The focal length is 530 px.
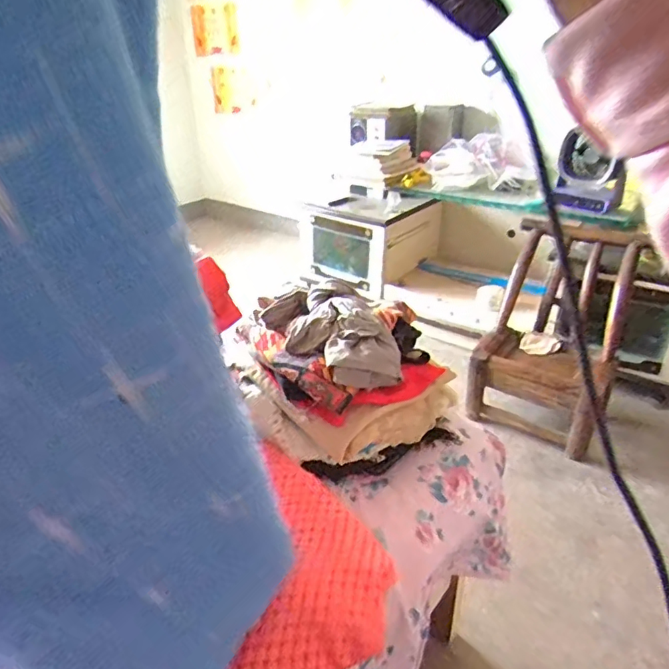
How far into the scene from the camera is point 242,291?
2379 mm

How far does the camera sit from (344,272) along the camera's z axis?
2.214 m

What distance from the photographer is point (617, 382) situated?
1.666 meters

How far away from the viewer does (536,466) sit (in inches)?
56.99

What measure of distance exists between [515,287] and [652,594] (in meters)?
0.860

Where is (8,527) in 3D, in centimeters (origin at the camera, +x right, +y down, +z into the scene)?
(-13.0, 7.7, 21.2)

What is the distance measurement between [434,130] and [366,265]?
0.591 metres

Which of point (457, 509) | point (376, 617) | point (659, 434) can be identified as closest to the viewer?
point (376, 617)

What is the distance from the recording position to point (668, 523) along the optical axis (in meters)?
1.244

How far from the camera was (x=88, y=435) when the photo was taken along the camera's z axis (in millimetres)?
212

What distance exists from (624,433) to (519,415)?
0.355m

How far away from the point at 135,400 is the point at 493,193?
168.9 centimetres

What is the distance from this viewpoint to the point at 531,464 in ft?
4.760

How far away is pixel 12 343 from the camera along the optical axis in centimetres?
18.2

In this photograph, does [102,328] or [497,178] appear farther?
[497,178]

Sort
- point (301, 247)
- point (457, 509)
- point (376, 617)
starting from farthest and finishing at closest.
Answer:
point (301, 247)
point (457, 509)
point (376, 617)

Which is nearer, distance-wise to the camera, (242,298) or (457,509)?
(457,509)

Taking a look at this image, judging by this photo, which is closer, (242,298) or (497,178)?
(497,178)

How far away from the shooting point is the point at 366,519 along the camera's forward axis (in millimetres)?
569

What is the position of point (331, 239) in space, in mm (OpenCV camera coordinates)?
(-12, -387, 2164)

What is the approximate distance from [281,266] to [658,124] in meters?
2.185

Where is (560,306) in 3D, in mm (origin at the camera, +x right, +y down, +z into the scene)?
(692, -85, 1626)

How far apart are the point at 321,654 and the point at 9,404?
14.73 inches
